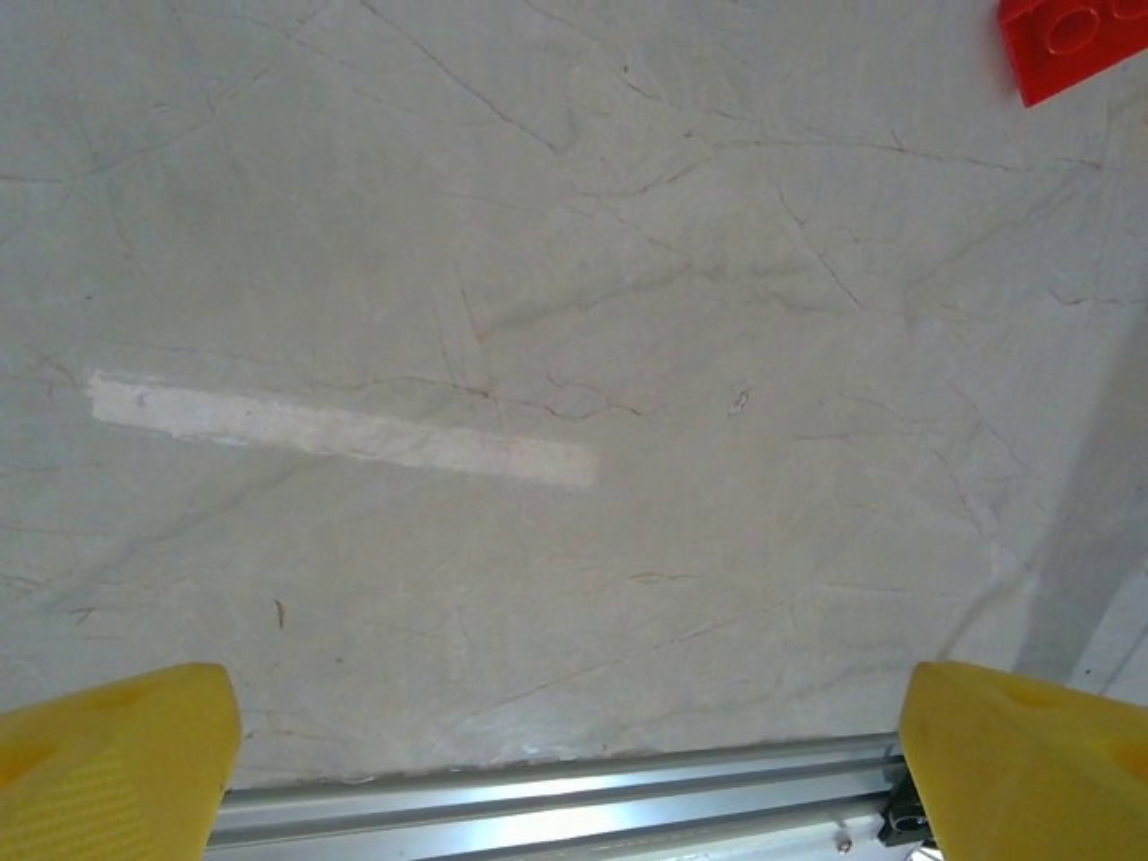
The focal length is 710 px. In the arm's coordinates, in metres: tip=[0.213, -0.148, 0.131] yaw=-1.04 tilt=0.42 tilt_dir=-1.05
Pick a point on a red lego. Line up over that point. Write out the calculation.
Red lego: pixel (1059, 40)
Going straight down, the gripper lands at: (388, 390)
Gap right in the picture ~ 0.199 m
Gap up in the picture ~ 0.084 m
Picture right, in the arm's axes = (cos(yaw), sin(yaw)) = (cos(-1.04), sin(-1.04)) = (0.506, -0.862)
Picture up, in the arm's axes = (-sin(yaw), cos(yaw)) = (0.862, 0.506)
Move = gap right * picture right + gap up * picture up = 0.199 * (0.506, -0.862) + 0.084 * (0.862, 0.506) = (0.173, -0.129) m
Goal = tip + move = (0.213, -0.148) + (0.173, -0.129) = (0.386, -0.277) m
Distance to move = sqrt(0.173**2 + (-0.129)**2) = 0.216 m
Lined up already (within 0.02 m)? 0.216 >= 0.02, so no
